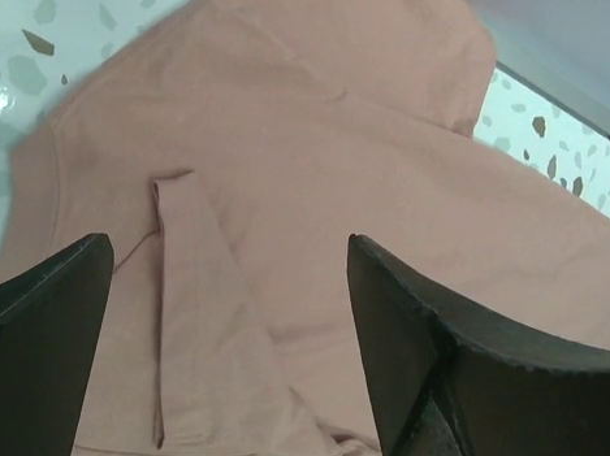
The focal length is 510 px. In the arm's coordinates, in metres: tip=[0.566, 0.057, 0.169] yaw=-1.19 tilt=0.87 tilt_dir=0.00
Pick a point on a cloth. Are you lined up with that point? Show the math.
Cloth: pixel (294, 113)
Spot straight below the gripper: (128, 190)
Gap right in the image ≈ 0.105 m
Gap up in the image ≈ 0.045 m
Image right, in the arm's axes = (cos(yaw), sin(yaw)) = (cos(-1.19), sin(-1.19)) = (0.372, -0.928)
Image up, in the arm's axes = (-sin(yaw), cos(yaw)) = (0.928, 0.372)
Move = gap right × image right + gap up × image up = 0.105 × (0.372, -0.928) + 0.045 × (0.928, 0.372) = (0.081, -0.081) m
Goal = tip + move = (0.566, 0.057) + (0.081, -0.081) = (0.647, -0.024) m
Length of the move = √(0.081² + (-0.081)²) = 0.115 m
Lined up (within 0.02 m)? 0.115 ≥ 0.02, so no
